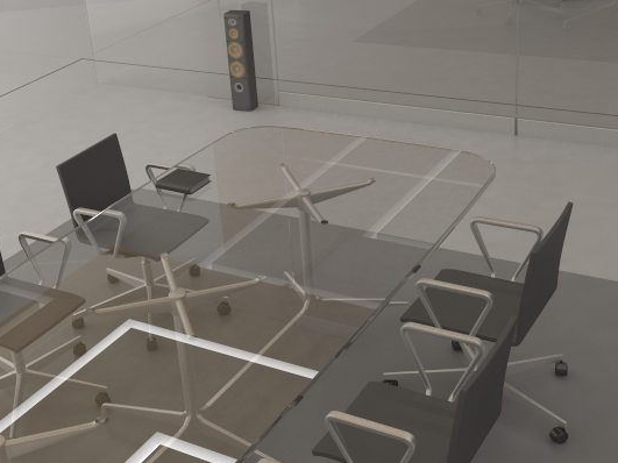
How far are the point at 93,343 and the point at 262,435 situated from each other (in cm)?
75

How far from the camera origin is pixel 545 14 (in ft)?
20.2

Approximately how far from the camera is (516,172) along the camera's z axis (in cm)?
608

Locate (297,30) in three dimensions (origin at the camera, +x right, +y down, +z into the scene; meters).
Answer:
(-0.08, -1.37, 7.01)

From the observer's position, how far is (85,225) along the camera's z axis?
13.5 ft

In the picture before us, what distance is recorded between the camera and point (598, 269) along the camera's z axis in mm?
5033

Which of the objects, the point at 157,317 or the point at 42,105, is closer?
the point at 157,317

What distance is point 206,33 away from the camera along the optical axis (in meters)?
7.40

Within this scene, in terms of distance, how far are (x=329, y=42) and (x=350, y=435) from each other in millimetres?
4086

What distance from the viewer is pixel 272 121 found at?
7092 millimetres

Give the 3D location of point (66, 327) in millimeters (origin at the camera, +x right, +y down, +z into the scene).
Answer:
(-811, 323, 3421)

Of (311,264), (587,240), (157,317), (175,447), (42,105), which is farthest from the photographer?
(42,105)

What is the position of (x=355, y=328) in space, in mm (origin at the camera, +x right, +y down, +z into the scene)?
(144, 307, 3323)

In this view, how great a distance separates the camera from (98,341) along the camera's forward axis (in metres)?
3.33

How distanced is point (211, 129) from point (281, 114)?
52 cm

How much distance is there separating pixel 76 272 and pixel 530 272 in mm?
1608

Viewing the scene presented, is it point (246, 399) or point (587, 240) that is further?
point (587, 240)

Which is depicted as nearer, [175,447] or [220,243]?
[175,447]

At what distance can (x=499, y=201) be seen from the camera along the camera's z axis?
18.9 feet

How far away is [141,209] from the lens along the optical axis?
4.22 m

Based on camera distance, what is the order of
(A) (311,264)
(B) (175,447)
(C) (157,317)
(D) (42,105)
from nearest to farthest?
(B) (175,447) → (C) (157,317) → (A) (311,264) → (D) (42,105)

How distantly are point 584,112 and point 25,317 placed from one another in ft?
13.0

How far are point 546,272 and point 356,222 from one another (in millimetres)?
714
